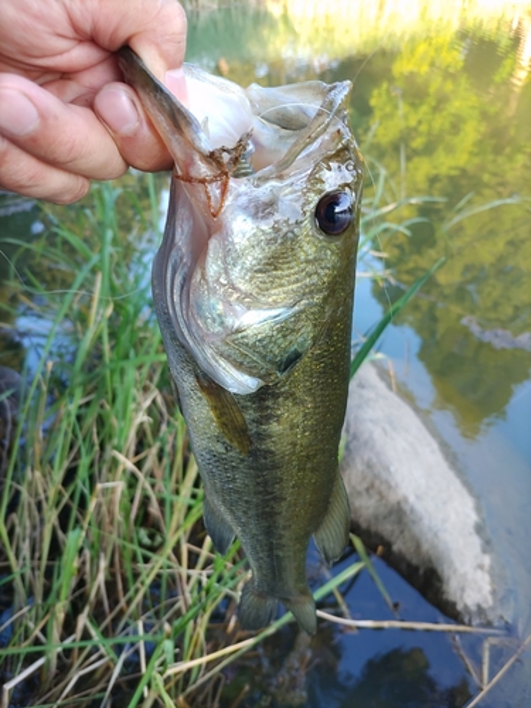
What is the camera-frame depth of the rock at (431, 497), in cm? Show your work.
Edges: (352, 378), (507, 622)
Real size across the view ≈ 23.8 cm
Apparent size = √((507 − 352)² + (622 − 378)²) = 289 px
Focal length ≈ 570 px
Distance from the camera = focal length × real size / apparent size = 570 × 23.8 / 289 = 46.9 cm
